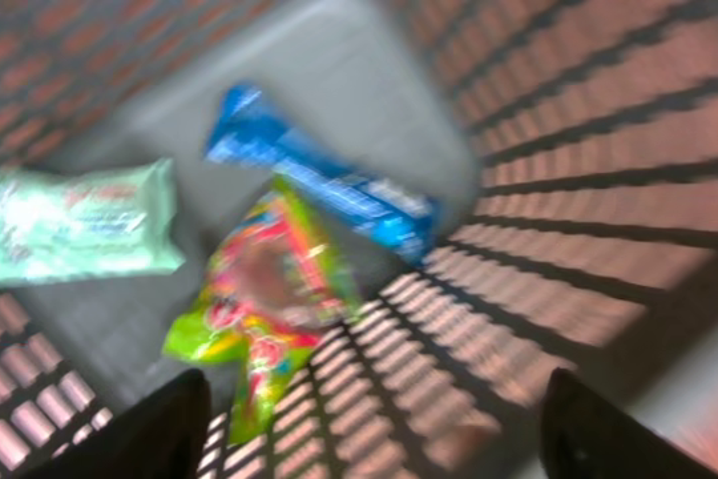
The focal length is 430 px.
**How far past the fingertips, in the pointing direction, is the colourful green candy bag seen at column 278, row 293?
1: 10 centimetres 2: 6 centimetres 3: 20 centimetres 4: 37 centimetres**
3

**In order to align with the blue packet seen at column 257, row 140, should the arm translate left or right?
1: right 2: left**
2

**Am I, at my fingertips, closer than 10 centimetres to the teal packet seen at column 63, row 228?
1: No 2: Yes**
1

